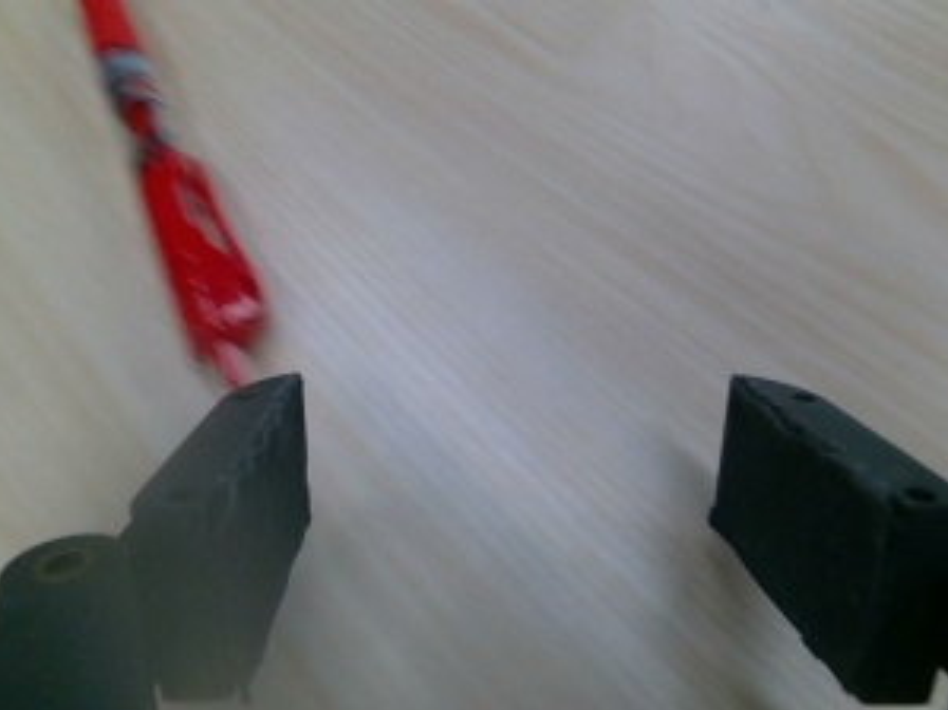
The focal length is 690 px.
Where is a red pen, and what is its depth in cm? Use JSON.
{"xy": [214, 280], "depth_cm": 12.7}
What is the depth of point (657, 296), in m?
0.131
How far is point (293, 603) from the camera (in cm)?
10.8
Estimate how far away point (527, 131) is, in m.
0.153
